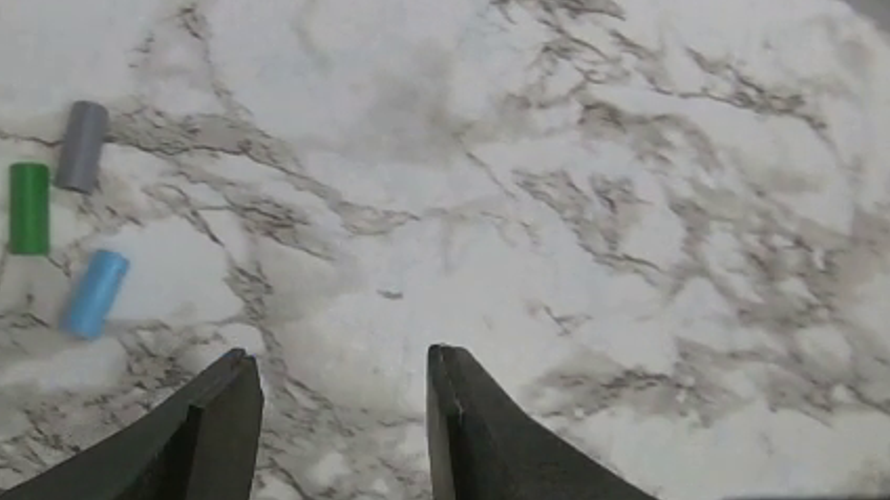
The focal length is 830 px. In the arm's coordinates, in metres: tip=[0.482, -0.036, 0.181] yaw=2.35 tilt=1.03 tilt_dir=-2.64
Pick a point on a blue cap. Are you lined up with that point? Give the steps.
Blue cap: at (101, 282)
Where the gripper would land, going straight down: (168, 353)
Gap right in the image: about -0.025 m
Gap up in the image: about 0.025 m
Image right, in the arm's axes = (cos(yaw), sin(yaw)) = (cos(2.35), sin(2.35)) = (-0.703, 0.711)
Image up, in the arm's axes = (-sin(yaw), cos(yaw)) = (-0.711, -0.703)
Move = gap right * image right + gap up * image up = -0.025 * (-0.703, 0.711) + 0.025 * (-0.711, -0.703) = (0.000, -0.035) m
New position = tip + move = (0.482, -0.036) + (0.000, -0.035) = (0.482, -0.071) m
Length of the move = sqrt(0.000^2 + (-0.035)^2) = 0.035 m
Lined up (within 0.02 m)? 0.035 >= 0.02, so no
